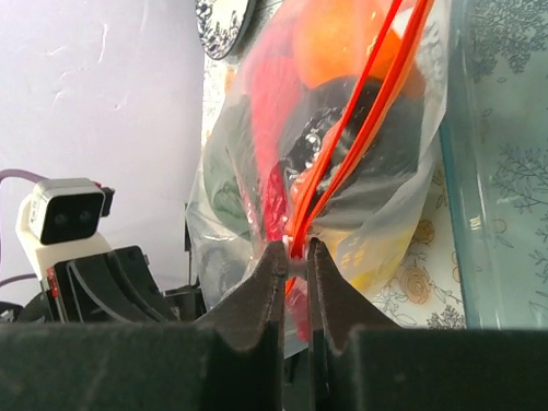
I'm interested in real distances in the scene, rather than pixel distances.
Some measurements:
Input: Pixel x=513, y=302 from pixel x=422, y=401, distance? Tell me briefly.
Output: ~23.9 cm
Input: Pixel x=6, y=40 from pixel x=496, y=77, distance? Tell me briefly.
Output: ~63.3 cm
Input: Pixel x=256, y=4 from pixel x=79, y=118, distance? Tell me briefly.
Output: ~34.1 cm
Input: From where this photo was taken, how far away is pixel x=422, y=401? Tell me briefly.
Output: That's 3.1 cm.
